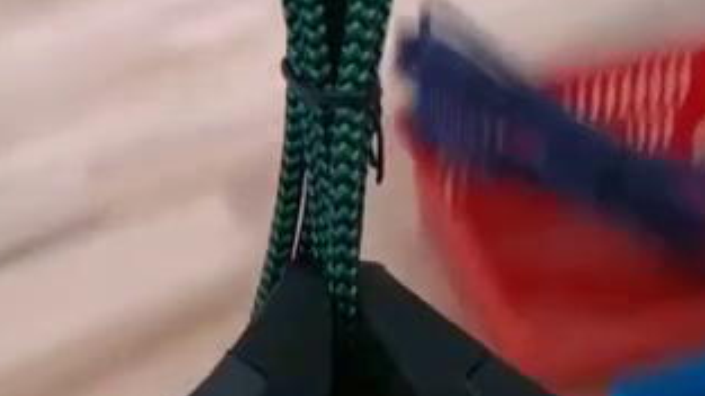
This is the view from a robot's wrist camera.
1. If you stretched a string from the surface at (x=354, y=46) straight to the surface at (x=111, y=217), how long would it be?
24.4 cm
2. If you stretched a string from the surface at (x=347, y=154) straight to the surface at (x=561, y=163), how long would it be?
18.7 cm
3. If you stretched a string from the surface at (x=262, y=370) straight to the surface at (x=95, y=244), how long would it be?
24.8 cm
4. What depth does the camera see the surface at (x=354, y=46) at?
8.7 cm
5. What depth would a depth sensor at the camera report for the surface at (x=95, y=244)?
29.8 cm
